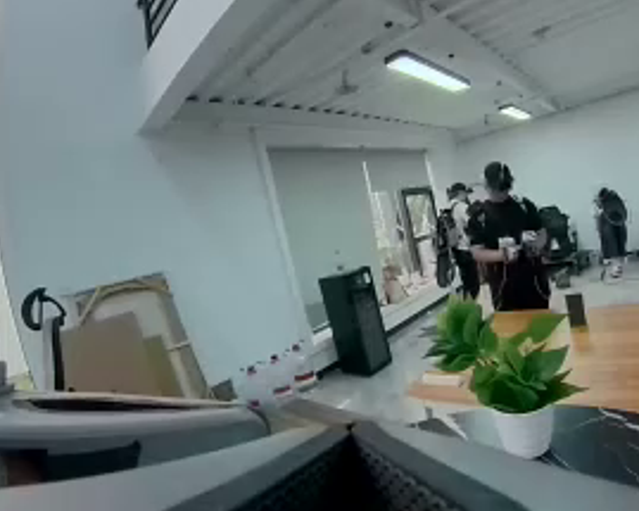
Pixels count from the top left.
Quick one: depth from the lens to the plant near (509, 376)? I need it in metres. approx. 0.485 m
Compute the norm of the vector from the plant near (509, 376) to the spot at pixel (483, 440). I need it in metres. approx. 0.168 m
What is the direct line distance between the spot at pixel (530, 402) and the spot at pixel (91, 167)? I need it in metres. approx. 3.029 m
